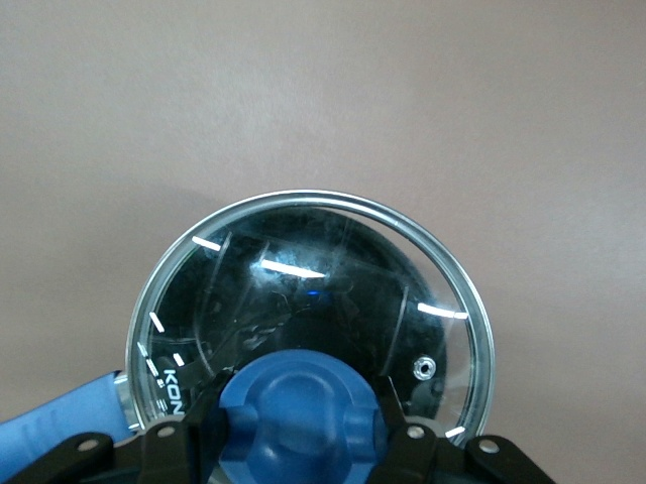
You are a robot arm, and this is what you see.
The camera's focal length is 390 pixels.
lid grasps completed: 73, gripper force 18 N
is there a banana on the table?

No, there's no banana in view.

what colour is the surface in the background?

Brownish grey

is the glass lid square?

No, it's round.

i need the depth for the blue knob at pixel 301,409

13.4 centimetres

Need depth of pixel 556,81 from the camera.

28.2 centimetres

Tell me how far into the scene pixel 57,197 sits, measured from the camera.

27.9 centimetres

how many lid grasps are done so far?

73 grasps

